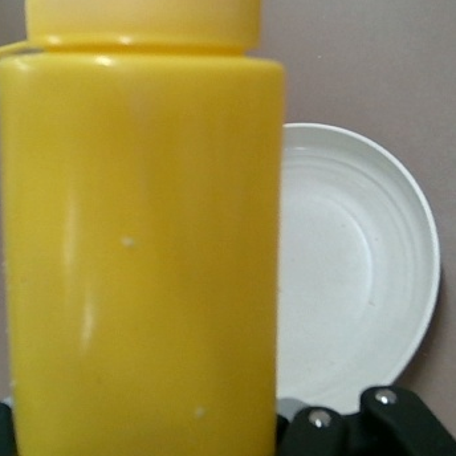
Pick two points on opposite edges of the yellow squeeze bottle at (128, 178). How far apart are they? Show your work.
Real span ≈ 4.4 cm
Endpoints: (1, 178), (279, 178)
Span in the image = 279 − 1 = 278 px
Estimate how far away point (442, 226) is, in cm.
29.5
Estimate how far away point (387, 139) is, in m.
0.340
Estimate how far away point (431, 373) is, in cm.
26.2
